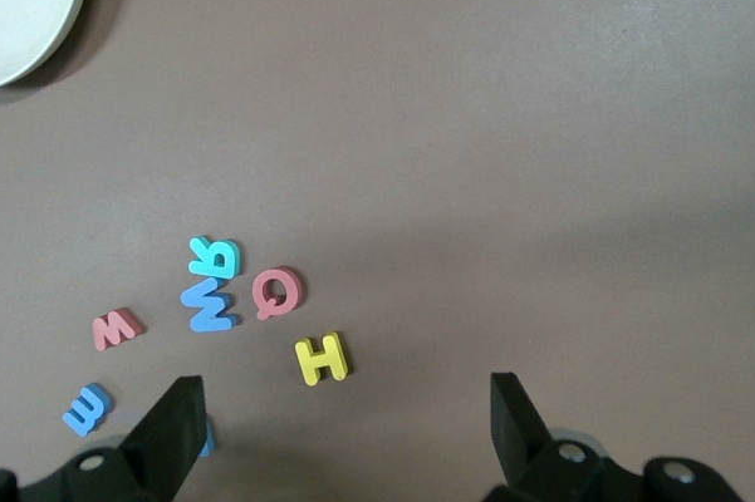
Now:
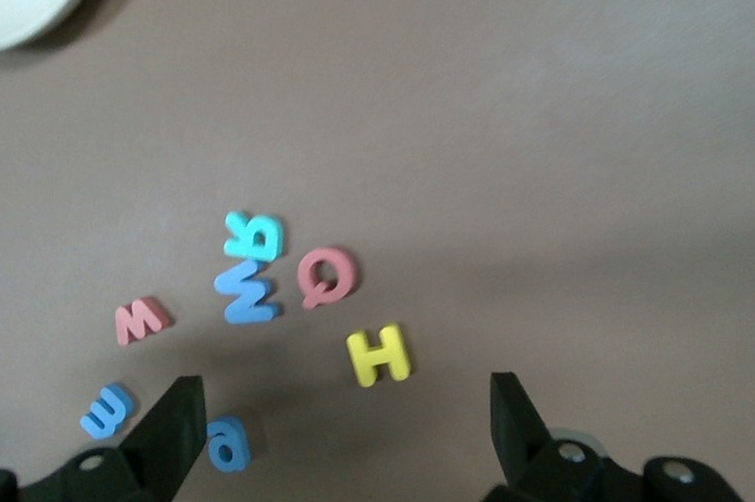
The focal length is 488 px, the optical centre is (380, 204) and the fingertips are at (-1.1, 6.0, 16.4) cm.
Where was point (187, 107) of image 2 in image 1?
[156, 142]
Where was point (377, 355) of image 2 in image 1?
[319, 359]
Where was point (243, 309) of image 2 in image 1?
[205, 319]
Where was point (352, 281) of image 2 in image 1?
[298, 296]
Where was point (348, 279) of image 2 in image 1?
[295, 294]
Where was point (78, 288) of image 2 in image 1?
[59, 300]
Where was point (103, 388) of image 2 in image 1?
[83, 388]
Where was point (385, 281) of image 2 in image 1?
[328, 296]
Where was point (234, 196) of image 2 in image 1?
[197, 223]
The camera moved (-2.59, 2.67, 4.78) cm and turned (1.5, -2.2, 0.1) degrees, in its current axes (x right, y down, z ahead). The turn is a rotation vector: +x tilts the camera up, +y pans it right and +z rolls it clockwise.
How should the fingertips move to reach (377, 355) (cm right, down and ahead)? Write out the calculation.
Same point in image 1: (319, 359)
Lens distortion: small
Without the rotation = (319, 359) rotated by (-1.5, 2.2, -0.1) degrees = (338, 373)
Parallax in x = 338 - 377 = -39 px
Pixels from centre = 338 - 380 = -42 px
Depth = (focal length × move right - pixels from centre × move ahead) / parallax = (488 × (-2.59) - (-42) × 4.78) / (-39) = (-1263.92 - (-200.76)) / (-39) = -1063.16 / (-39) = 27.3 cm
Right of the camera = (x - centre x) × depth / focal length = (377 - 380) × 27.3 / 488 = -0.2 cm
Down from the camera = (y - centre y) × depth / focal length = (355 - 204) × 27.3 / 488 = 8.4 cm
From the fingertips = (right, down, depth) - fingertips = (-0.2, 8.4, 27.3) - (-1.1, 6.0, 16.4) = (0.9, 2.4, 10.9) cm
Between the fingers? no
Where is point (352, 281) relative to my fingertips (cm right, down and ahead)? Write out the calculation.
Same point in image 1: (298, 296)
Lens distortion: small
Without the rotation = (298, 296) rotated by (-1.5, 2.2, -0.1) degrees = (317, 309)
Parallax in x = 317 - 352 = -35 px
Pixels from centre = 317 - 380 = -63 px
Depth = (focal length × move right - pixels from centre × move ahead) / parallax = (488 × (-2.59) - (-63) × 4.78) / (-35) = (-1263.92 - (-301.14)) / (-35) = -962.78 / (-35) = 27.5 cm
Right of the camera = (x - centre x) × depth / focal length = (352 - 380) × 27.5 / 488 = -1.6 cm
Down from the camera = (y - centre y) × depth / focal length = (281 - 204) × 27.5 / 488 = 4.3 cm
From the fingertips = (right, down, depth) - fingertips = (-1.6, 4.3, 27.5) - (-1.1, 6.0, 16.4) = (-0.5, -1.7, 11.1) cm
Between the fingers? no
